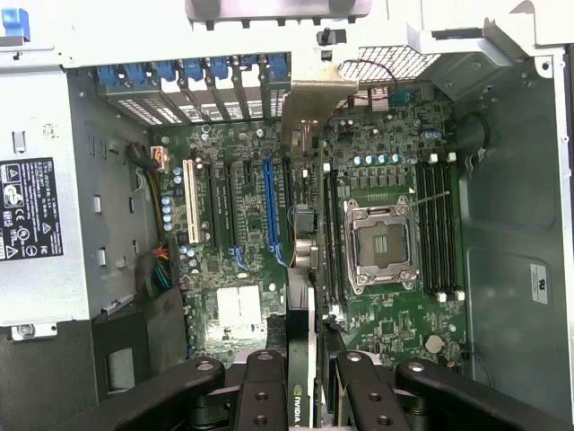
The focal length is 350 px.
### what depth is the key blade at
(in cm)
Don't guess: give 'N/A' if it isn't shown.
N/A

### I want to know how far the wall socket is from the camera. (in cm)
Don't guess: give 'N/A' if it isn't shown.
N/A

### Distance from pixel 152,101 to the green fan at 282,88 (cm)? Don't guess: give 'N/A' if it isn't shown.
N/A

### Estimate the real-world distance between the square silver chip socket at 382,242 and pixel 192,342. (in cm)
Don't guess: give 'N/A' if it isn't shown.
23.1 centimeters.

